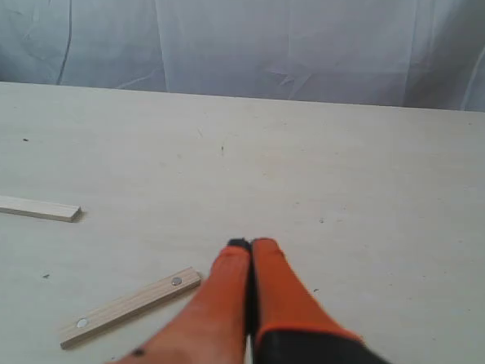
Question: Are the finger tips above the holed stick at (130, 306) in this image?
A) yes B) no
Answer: A

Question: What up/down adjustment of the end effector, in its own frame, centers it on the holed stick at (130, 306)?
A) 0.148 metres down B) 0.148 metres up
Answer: A

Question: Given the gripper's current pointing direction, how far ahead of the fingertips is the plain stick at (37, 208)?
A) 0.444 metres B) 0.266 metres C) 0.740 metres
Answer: B

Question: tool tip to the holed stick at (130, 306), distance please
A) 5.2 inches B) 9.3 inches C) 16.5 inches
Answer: B

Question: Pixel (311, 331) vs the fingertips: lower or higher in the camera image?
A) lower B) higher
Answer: A

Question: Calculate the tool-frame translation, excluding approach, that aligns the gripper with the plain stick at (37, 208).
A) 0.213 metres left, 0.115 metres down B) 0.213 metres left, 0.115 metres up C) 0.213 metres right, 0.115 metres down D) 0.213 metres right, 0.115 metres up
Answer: A

